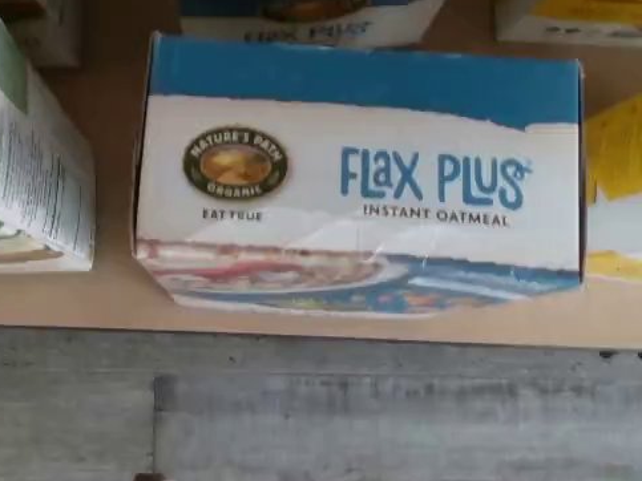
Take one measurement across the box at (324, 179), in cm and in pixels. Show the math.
Real span ≈ 12.2 cm
Opposite edges: (139, 169), (580, 195)
Span in the image = √((580 - 139)² + (195 - 169)²) = 442 px
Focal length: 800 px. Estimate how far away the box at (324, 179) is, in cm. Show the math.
Distance = focal length × real span / span in the image = 800 × 12.2 / 442 = 22.1 cm
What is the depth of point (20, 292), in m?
0.421
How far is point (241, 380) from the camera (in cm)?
48.8
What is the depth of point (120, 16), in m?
0.447
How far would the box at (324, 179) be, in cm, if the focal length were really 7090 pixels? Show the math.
Distance = focal length × real span / span in the image = 7090 × 12.2 / 442 = 195.7 cm
